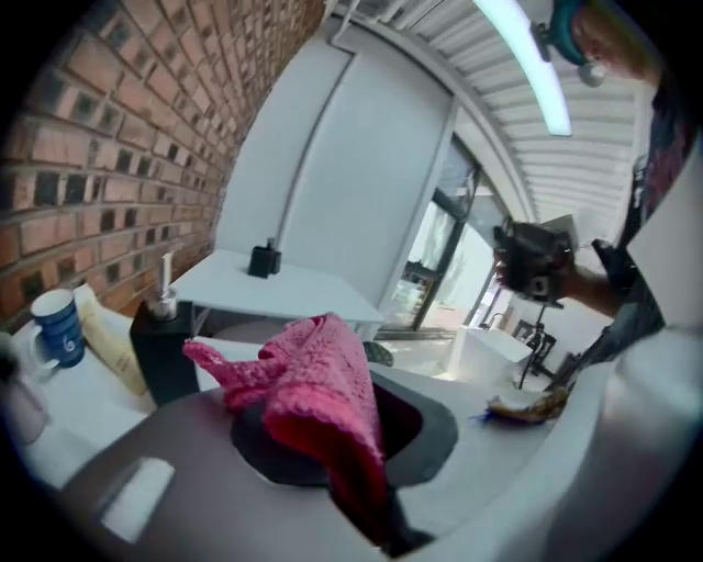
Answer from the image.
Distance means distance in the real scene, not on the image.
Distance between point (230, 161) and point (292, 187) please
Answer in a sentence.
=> The 3D distance between point (230, 161) and point (292, 187) comes to 0.38 metres.
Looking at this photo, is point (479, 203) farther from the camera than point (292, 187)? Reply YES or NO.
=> YES
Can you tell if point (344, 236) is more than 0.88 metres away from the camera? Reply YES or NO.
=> YES
